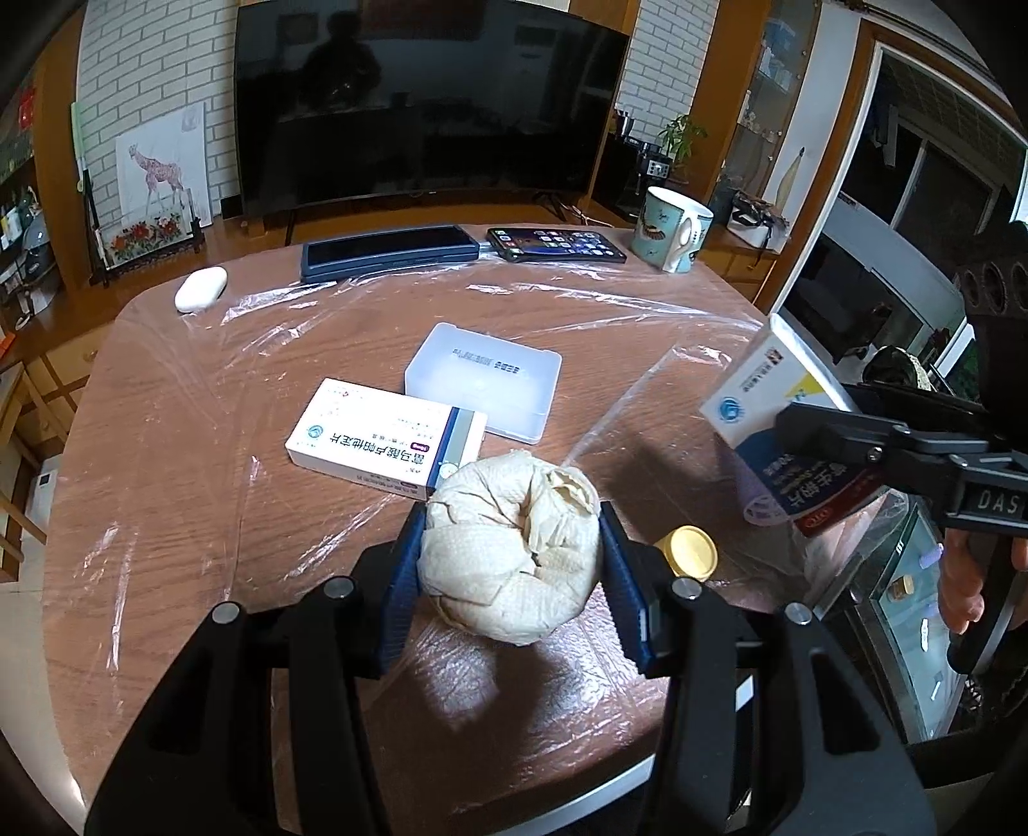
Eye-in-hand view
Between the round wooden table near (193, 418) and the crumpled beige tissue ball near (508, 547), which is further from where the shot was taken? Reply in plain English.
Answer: Between the crumpled beige tissue ball near (508, 547) and the round wooden table near (193, 418), the one lying at greater depth is the round wooden table.
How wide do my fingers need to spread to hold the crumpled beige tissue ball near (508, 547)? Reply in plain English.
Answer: In reality, the crumpled beige tissue ball near (508, 547) is 0.047 m wide.
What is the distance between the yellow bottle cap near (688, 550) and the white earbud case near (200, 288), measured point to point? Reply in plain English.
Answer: Straight-line distance, the yellow bottle cap near (688, 550) to the white earbud case near (200, 288): 0.385 m.
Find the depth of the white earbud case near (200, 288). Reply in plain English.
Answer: The z-distance from the camera to the white earbud case near (200, 288) is 0.244 m.
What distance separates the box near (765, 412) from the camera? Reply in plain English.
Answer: The distance from the camera to the box near (765, 412) is 0.120 m.
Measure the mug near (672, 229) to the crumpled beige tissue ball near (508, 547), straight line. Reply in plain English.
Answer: The Euclidean distance from the mug near (672, 229) to the crumpled beige tissue ball near (508, 547) measures 0.404 m.
